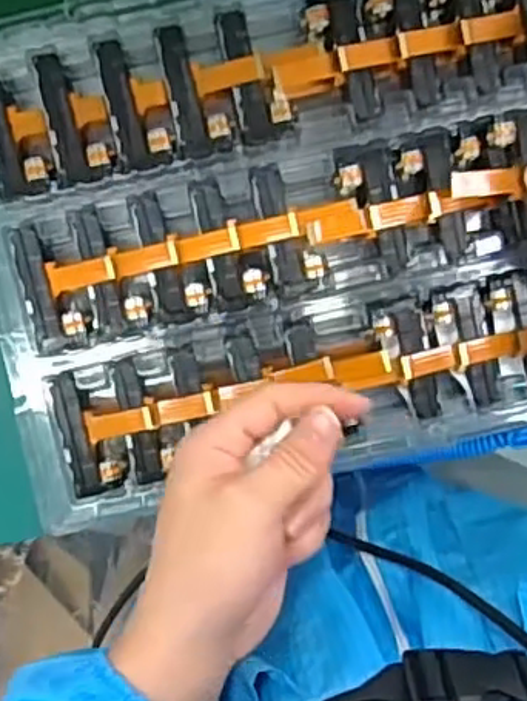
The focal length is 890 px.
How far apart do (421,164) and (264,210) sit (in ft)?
0.290

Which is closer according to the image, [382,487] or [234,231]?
[234,231]

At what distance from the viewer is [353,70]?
0.475 m

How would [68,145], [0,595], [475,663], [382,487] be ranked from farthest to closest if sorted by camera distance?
[0,595]
[382,487]
[68,145]
[475,663]

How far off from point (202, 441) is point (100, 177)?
157mm

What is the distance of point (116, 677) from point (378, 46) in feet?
1.119

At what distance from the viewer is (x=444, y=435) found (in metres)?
0.532

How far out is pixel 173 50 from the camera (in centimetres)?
47.2

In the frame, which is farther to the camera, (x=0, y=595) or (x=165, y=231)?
(x=0, y=595)

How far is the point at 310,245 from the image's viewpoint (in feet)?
1.595

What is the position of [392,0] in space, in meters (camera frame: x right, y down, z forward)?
(0.067, -0.183, 0.473)

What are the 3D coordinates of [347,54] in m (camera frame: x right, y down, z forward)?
(0.044, -0.154, 0.471)

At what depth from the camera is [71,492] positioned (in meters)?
0.493

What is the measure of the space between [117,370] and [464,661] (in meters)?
0.233

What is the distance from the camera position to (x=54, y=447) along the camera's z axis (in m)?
0.489

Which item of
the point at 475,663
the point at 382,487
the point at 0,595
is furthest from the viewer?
the point at 0,595

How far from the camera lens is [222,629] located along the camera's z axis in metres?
0.389

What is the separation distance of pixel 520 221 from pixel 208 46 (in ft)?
0.655

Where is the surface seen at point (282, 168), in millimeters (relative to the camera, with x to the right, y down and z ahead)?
(10, -97, 480)

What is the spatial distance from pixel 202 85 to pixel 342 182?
0.091 metres

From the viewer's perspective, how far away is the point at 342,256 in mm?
489

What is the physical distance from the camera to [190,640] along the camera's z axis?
38.2 centimetres

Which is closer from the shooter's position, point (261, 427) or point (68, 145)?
point (261, 427)
